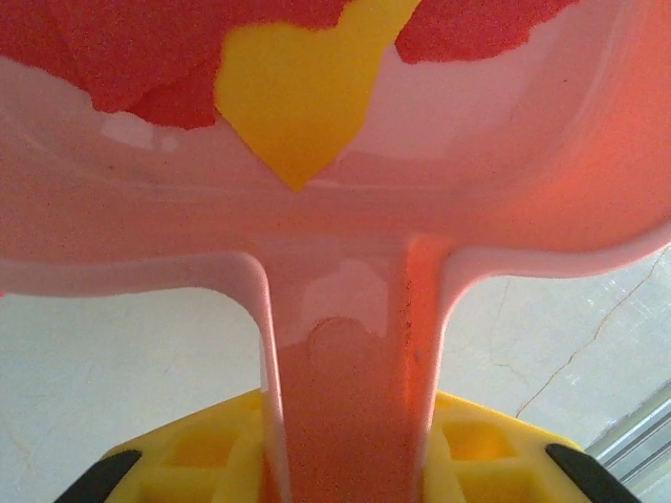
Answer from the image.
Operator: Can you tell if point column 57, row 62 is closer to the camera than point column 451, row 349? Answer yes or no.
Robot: yes
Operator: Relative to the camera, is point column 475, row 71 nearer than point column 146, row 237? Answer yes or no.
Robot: no
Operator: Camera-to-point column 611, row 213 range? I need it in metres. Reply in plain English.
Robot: Approximately 0.071m.
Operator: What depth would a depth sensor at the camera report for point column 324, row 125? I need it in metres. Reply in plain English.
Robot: 0.079m or so.
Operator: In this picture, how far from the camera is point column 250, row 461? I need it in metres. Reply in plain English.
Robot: It's about 0.063m away.
